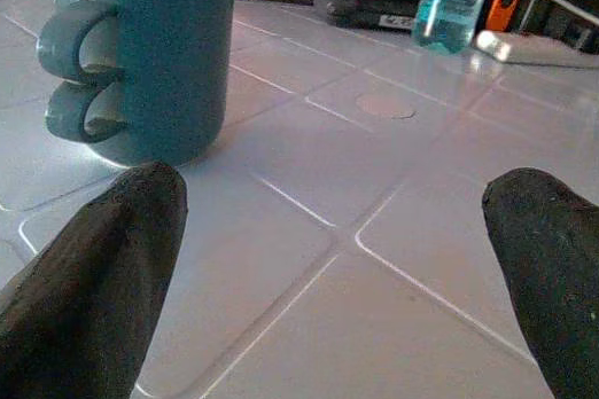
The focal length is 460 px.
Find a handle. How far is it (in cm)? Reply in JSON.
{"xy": [71, 100], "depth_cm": 18.3}
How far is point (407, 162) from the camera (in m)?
0.278
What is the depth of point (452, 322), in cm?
17.0
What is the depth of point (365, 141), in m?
0.296
